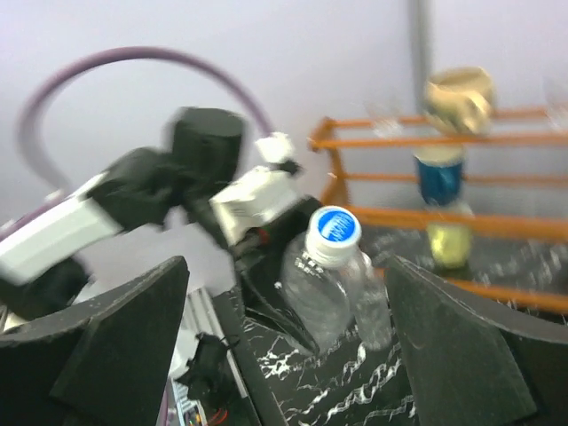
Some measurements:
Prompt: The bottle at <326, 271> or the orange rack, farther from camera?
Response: the orange rack

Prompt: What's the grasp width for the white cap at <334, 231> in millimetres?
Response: approximately 30 mm

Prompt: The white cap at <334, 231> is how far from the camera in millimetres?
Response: approximately 207 mm

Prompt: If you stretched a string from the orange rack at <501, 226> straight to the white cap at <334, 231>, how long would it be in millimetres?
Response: approximately 498 mm

